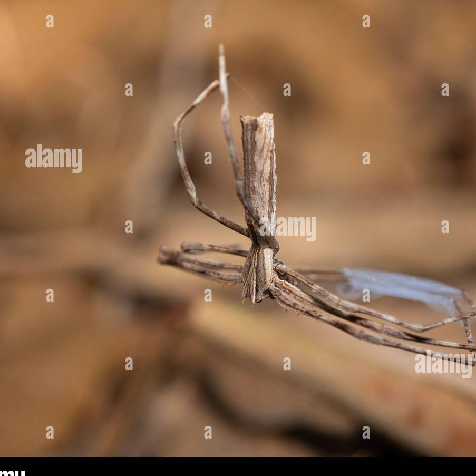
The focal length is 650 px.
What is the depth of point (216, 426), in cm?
7.0
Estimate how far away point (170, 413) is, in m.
0.07
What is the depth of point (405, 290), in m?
0.06
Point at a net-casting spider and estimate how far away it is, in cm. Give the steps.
Position in the image: (288, 278)
Edge pixels: (173, 138), (472, 363)
Size in pixels = √((472 − 173)² + (363 − 138)²) = 374 px
Real size ≈ 3.1 cm
Depth = focal length × real size ÷ size in pixels = 650 × 3.1 ÷ 374 = 5.4 cm
